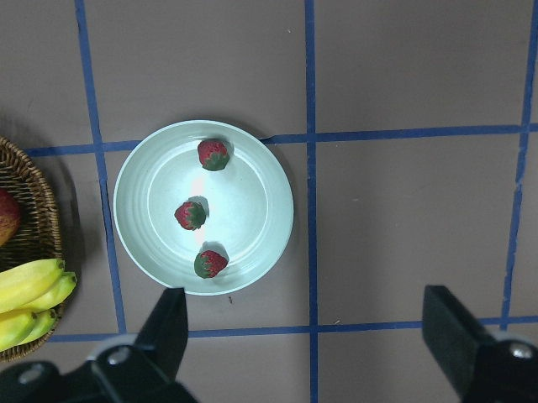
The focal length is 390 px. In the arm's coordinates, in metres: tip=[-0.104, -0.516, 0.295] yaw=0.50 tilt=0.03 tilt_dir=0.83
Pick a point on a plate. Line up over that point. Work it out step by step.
Plate: pixel (266, 197)
Where the gripper would land: (285, 186)
Offset right in the picture ~ -0.022 m
Offset up in the picture ~ -0.014 m
Picture right, in the arm's axes = (cos(yaw), sin(yaw)) = (cos(0.50), sin(0.50)) = (0.878, 0.479)
Picture up, in the arm's axes = (-sin(yaw), cos(yaw)) = (-0.479, 0.878)
Move = offset right * picture right + offset up * picture up = -0.022 * (0.878, 0.479) + (-0.014) * (-0.479, 0.878) = (-0.013, -0.023) m
Goal = tip + move = (-0.104, -0.516) + (-0.013, -0.023) = (-0.117, -0.539) m
Length of the move = sqrt((-0.013)**2 + (-0.023)**2) = 0.026 m
Lined up already (within 0.02 m)? 0.026 >= 0.02, so no
